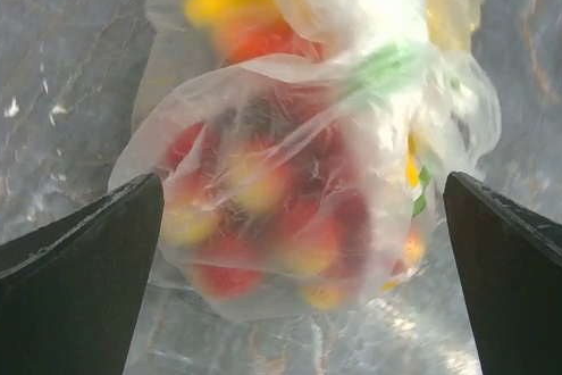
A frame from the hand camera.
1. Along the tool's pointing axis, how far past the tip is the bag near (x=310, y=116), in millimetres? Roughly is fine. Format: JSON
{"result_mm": 43}
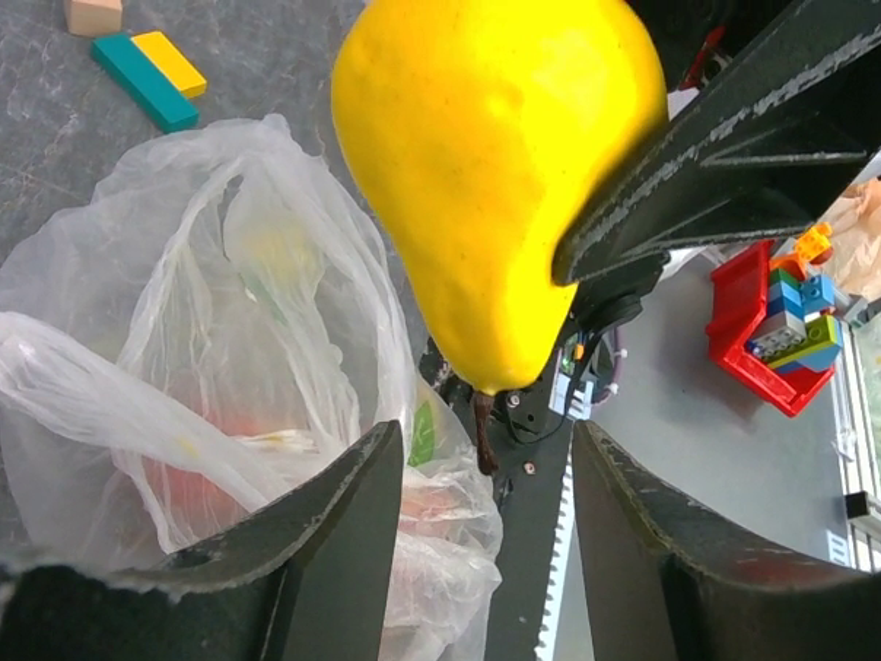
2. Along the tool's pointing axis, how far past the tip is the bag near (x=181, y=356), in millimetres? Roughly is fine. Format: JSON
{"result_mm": 87}
